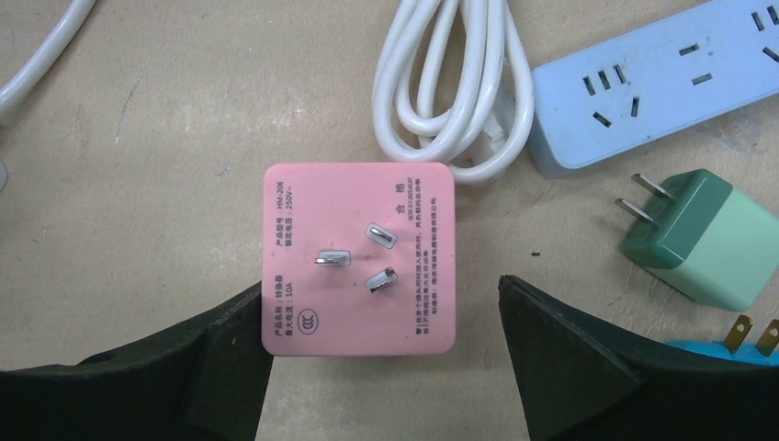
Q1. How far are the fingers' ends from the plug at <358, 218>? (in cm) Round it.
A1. Looks like 4 centimetres.

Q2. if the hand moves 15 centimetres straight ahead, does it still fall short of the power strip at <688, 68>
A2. No.

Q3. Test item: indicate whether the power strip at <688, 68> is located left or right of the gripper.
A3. Hmm, right.

